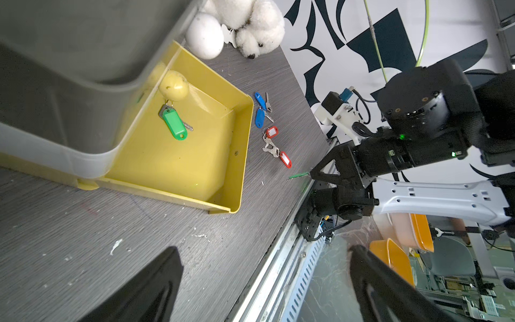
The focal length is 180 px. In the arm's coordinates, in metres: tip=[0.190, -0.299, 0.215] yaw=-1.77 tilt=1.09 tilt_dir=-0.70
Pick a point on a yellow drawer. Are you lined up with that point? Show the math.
Yellow drawer: at (173, 167)
Where the gripper would land if it went straight down: (157, 247)
Error right in the picture ~ -0.001 m
Error up in the picture ~ 0.101 m
Picture right, in the arm's axes = (cos(yaw), sin(yaw)) = (cos(-1.77), sin(-1.77)) = (-0.198, -0.980)
Picture up, in the arm's axes = (-sin(yaw), cos(yaw)) = (0.980, -0.198)
Move = error right * picture right + error up * picture up = -0.001 * (-0.198, -0.980) + 0.101 * (0.980, -0.198) = (0.099, -0.019) m
Target = tip + move = (0.190, -0.299) + (0.099, -0.019) = (0.289, -0.318) m
Distance to move = sqrt(0.099**2 + (-0.019)**2) = 0.101 m
Lined up (within 0.02 m)? 0.101 >= 0.02, so no
